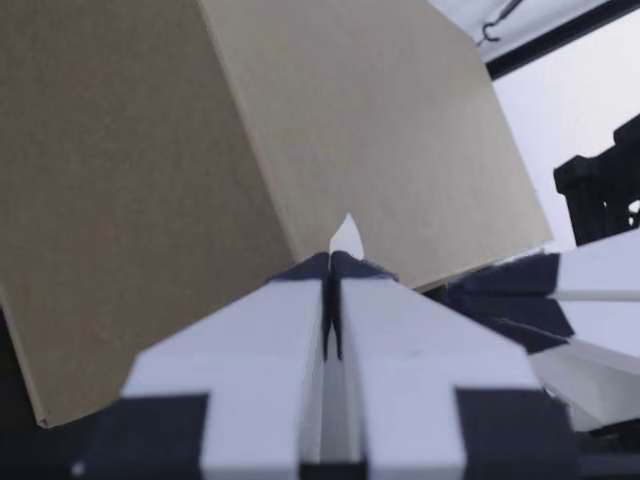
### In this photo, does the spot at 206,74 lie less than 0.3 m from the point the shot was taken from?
yes

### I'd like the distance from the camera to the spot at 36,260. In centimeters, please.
Roughly 21.7 cm from the viewpoint.

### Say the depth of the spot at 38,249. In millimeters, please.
Looks like 216 mm.

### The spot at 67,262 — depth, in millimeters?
Roughly 209 mm.

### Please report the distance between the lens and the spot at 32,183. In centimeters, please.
21.5 cm, roughly.

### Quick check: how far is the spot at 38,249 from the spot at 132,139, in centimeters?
Close to 5.8 cm.

